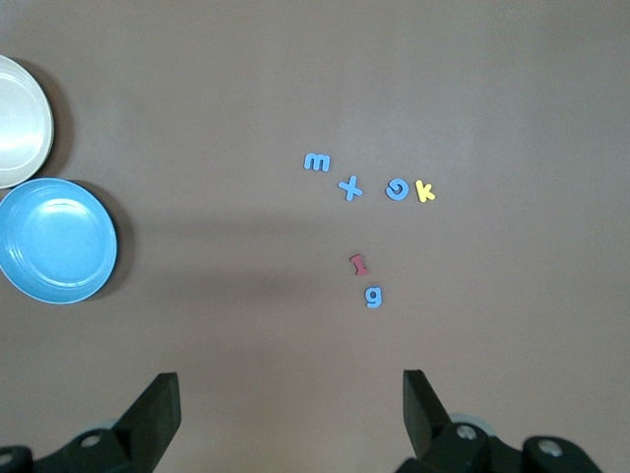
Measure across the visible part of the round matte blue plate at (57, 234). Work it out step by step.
Real size ≈ 19.7 cm
Edges: (58, 179), (58, 303)
Size in pixels = 303 - 179 = 124 px
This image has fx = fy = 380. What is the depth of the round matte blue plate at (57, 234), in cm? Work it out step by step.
Depth = focal length * real size / size in pixels = 380 * 19.7 / 124 = 60.4 cm
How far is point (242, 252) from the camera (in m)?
0.602
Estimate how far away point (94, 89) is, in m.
0.576
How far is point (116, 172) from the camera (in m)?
0.592
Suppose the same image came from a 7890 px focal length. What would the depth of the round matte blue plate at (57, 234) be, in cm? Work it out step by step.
Depth = focal length * real size / size in pixels = 7890 * 19.7 / 124 = 1253.5 cm
